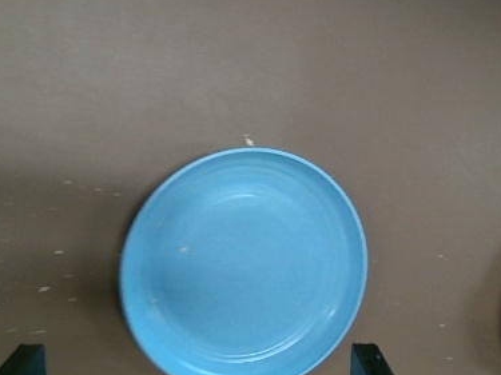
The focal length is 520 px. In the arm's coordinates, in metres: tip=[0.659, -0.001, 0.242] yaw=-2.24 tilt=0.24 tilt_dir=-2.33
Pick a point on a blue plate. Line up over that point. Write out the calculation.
Blue plate: pixel (245, 259)
Spot straight below the gripper: (148, 212)
Offset right in the picture ≈ 0.078 m
Offset up in the picture ≈ -0.048 m
Picture right, in the arm's axes = (cos(yaw), sin(yaw)) = (cos(-2.24), sin(-2.24)) = (-0.620, -0.784)
Picture up, in the arm's axes = (-sin(yaw), cos(yaw)) = (0.784, -0.620)
Move = offset right × picture right + offset up × picture up = 0.078 × (-0.620, -0.784) + (-0.048) × (0.784, -0.620) = (-0.086, -0.031) m
Goal = tip + move = (0.659, -0.001) + (-0.086, -0.031) = (0.573, -0.032) m
Length of the move = √((-0.086)² + (-0.031)²) = 0.091 m
Lined up already (within 0.02 m)? 0.091 ≥ 0.02, so no
